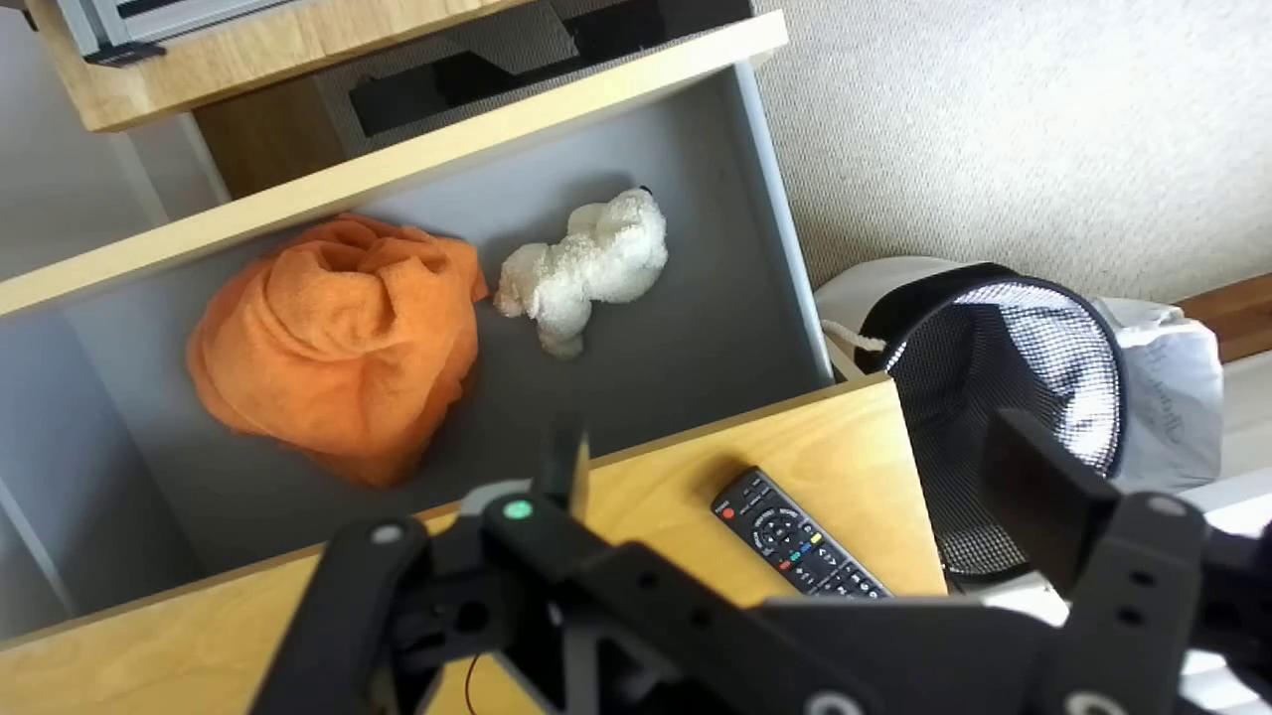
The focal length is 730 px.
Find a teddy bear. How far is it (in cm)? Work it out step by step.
Location: (590, 263)
Endpoints: (529, 319), (654, 200)
Span in the image = sqrt((654 - 529)**2 + (319 - 200)**2) = 173 px
True span ~ 16.2 cm
Distance = focal length * true span / span in the image = 730 * 16.2 / 173 = 68.4 cm
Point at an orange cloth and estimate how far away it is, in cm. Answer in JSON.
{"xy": [343, 339], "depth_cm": 63.9}
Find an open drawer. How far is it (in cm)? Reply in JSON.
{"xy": [397, 161], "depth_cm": 56.0}
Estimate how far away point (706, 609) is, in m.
0.087
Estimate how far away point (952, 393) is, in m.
1.211
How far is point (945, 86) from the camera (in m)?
1.215
